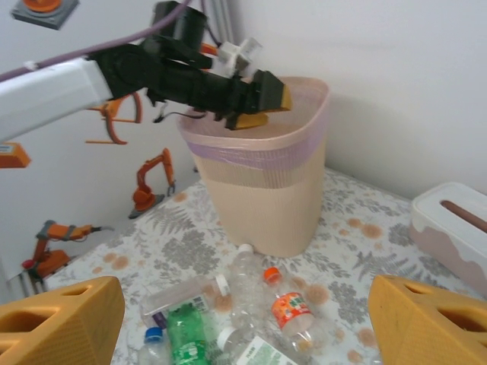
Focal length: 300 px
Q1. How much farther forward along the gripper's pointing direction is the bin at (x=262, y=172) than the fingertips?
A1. Approximately 37.0 centimeters.

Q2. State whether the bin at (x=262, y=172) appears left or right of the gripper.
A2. That's right.

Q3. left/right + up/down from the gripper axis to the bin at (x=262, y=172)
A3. Move the gripper 2.9 centimeters right and 12.9 centimeters down.

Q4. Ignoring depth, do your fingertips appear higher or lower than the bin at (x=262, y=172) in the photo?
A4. The fingertips are lower in the photo.

